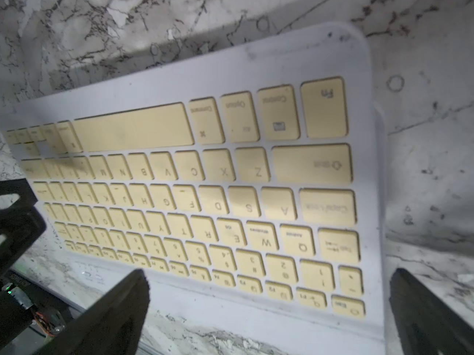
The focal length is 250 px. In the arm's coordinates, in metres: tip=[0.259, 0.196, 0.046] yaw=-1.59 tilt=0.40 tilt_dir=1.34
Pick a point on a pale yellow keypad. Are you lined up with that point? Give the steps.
Pale yellow keypad: at (252, 160)
Where the gripper would land: (288, 252)
Gap right in the picture ≈ -0.017 m
Gap up in the picture ≈ 0.041 m
Picture right, in the arm's axes = (cos(yaw), sin(yaw)) = (cos(-1.59), sin(-1.59)) = (-0.019, -1.000)
Picture up, in the arm's axes = (-sin(yaw), cos(yaw)) = (1.000, -0.019)
Move = gap right * picture right + gap up * picture up = -0.017 * (-0.019, -1.000) + 0.041 * (1.000, -0.019) = (0.041, 0.016) m
Target = tip + move = (0.259, 0.196) + (0.041, 0.016) = (0.300, 0.212) m
Length of the move = sqrt(0.041^2 + 0.016^2) = 0.044 m
Lined up (within 0.02 m)? 0.044 >= 0.02, so no
